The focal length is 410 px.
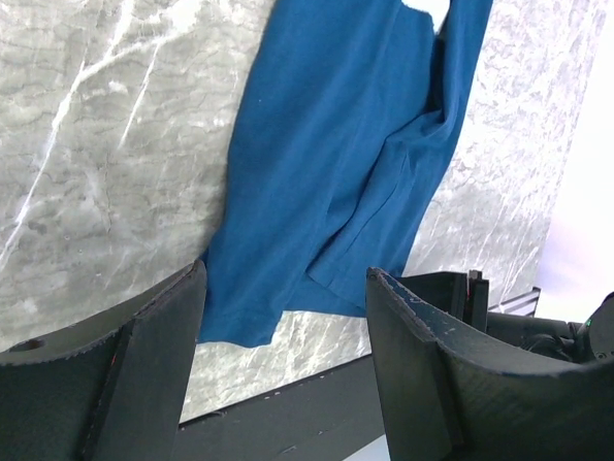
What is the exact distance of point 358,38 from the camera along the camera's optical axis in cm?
28.7

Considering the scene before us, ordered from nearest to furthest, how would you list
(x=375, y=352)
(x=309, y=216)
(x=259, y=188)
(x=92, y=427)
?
(x=92, y=427) → (x=375, y=352) → (x=259, y=188) → (x=309, y=216)

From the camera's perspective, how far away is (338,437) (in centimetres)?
41.6

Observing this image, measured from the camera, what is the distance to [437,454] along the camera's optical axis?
0.245 ft

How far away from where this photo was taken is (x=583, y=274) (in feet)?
2.332

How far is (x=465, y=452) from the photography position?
0.066 meters

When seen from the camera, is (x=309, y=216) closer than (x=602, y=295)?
Yes

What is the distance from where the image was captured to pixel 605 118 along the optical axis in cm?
67.3

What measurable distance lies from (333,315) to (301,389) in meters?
0.071

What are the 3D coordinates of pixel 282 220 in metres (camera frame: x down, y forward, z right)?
(-0.007, 0.276, -0.017)

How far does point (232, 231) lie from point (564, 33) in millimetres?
577

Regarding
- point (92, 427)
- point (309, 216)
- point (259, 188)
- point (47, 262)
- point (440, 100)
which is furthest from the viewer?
point (440, 100)

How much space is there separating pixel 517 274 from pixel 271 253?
0.546 metres

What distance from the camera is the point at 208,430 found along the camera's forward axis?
0.977 ft

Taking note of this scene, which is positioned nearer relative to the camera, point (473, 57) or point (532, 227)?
point (473, 57)

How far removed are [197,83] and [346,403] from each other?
33.5 cm

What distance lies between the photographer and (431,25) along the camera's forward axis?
339 millimetres

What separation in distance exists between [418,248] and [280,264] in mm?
204

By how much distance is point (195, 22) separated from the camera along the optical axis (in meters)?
0.217

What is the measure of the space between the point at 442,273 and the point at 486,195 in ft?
0.704

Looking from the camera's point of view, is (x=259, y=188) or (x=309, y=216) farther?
(x=309, y=216)

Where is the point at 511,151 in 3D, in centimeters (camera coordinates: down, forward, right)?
(-10.5, 53.4, 27.0)

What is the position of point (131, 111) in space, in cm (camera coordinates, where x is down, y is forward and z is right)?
(-6.2, 20.7, -9.1)
